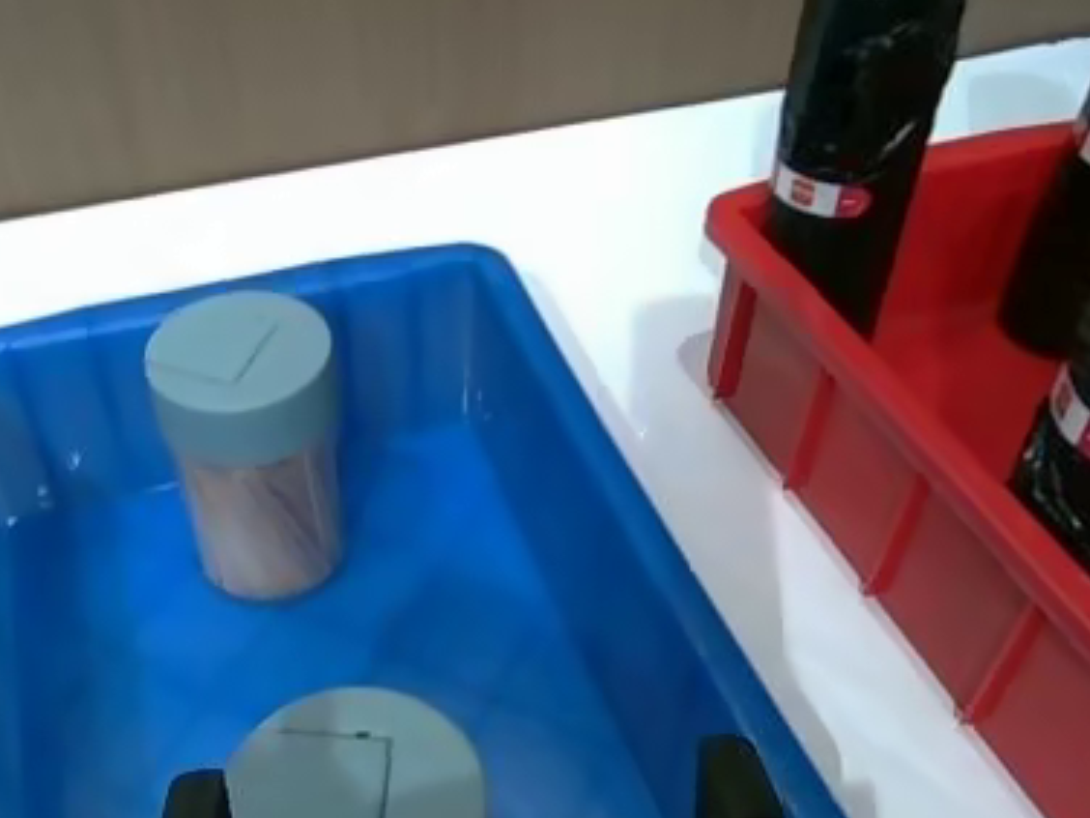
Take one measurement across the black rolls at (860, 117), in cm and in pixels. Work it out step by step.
Actual size ≈ 4.1 cm
Edges: (784, 101), (929, 132)
Size in pixels = √((929 - 784)² + (132 - 101)²) = 148 px
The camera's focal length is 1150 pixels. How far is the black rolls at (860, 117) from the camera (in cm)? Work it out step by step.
Depth = focal length × actual size / size in pixels = 1150 × 4.1 / 148 = 31.9 cm
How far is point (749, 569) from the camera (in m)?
0.35
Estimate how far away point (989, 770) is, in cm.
30.2
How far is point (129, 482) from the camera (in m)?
0.37
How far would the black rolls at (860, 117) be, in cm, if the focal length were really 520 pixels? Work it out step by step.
Depth = focal length × actual size / size in pixels = 520 × 4.1 / 148 = 14.4 cm
